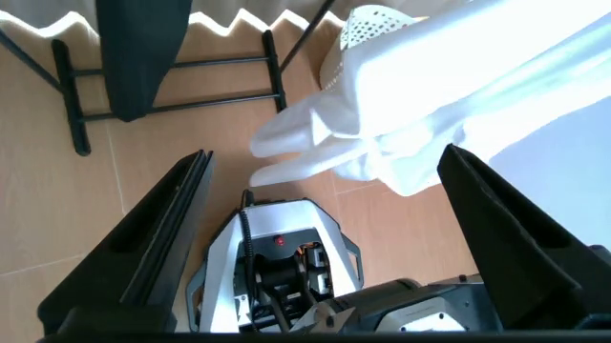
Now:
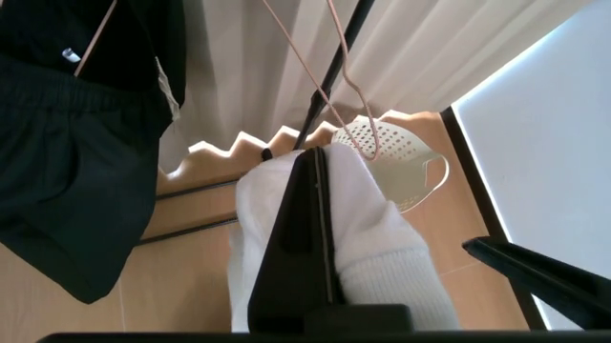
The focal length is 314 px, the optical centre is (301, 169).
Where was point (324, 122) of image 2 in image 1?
[328, 12]
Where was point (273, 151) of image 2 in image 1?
[274, 35]
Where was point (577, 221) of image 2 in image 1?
[549, 131]
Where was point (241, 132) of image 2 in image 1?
[241, 9]
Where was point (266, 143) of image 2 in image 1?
[268, 26]
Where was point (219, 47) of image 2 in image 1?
out of view
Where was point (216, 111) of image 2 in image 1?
out of view
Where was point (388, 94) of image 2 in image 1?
out of view
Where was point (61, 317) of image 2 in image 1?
[52, 180]
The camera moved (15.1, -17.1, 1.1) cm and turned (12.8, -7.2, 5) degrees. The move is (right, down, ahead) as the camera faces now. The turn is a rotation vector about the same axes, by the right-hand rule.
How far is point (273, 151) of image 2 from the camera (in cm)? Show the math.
Match in image 1: (274, 35)
Lens distortion: small
Without the rotation = (274, 35) rotated by (-12.8, 7.2, -5) degrees = (306, 113)
Parallax in y = 113 - 151 = -38 px
Pixels from centre = 113 - 169 = -56 px
Depth = (focal length * move down - pixels from centre * move ahead) / parallax = (314 * (-17.1) - (-56) * 1.1) / (-38) = (-5369.4 - (-61.6)) / (-38) = -5307.8 / (-38) = 139.7 cm
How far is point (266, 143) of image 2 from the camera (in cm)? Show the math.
Match in image 1: (268, 26)
Lens distortion: small
Without the rotation = (268, 26) rotated by (-12.8, 7.2, -5) degrees = (300, 106)
Parallax in y = 106 - 143 = -37 px
Pixels from centre = 106 - 169 = -63 px
Depth = (focal length * move down - pixels from centre * move ahead) / parallax = (314 * (-17.1) - (-63) * 1.1) / (-37) = (-5369.4 - (-69.3)) / (-37) = -5300.1 / (-37) = 143.2 cm
